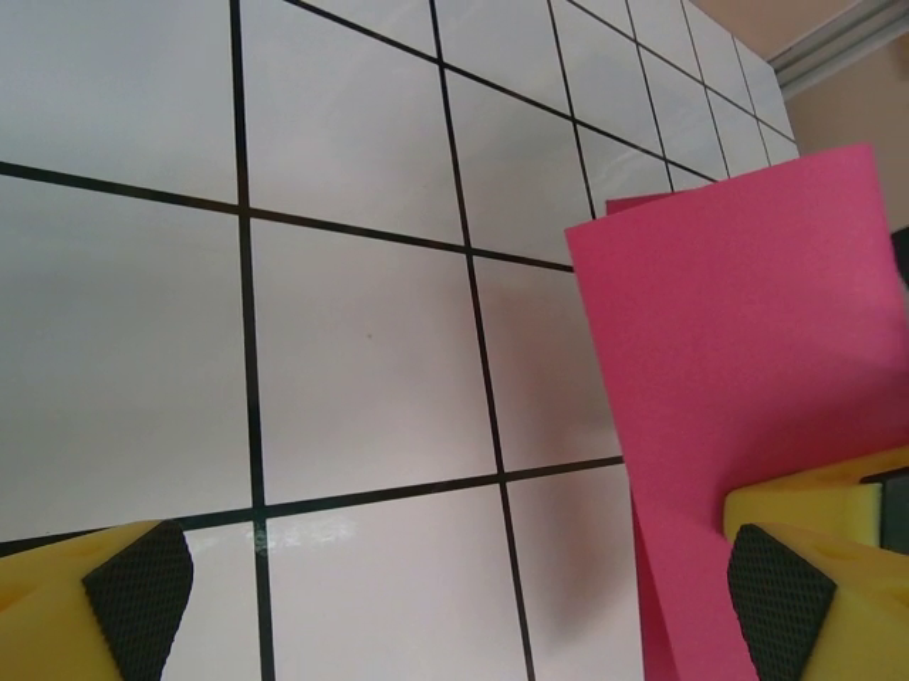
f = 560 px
[request] Which way should the end effector shift to line up with the sheet at (x=737, y=353), left or right?
a) left b) right
[reply] b)
[request] In the direction the gripper is pointing, how far off is the sheet at (x=737, y=353)?
a) 8 centimeters b) 6 centimeters
[reply] a)
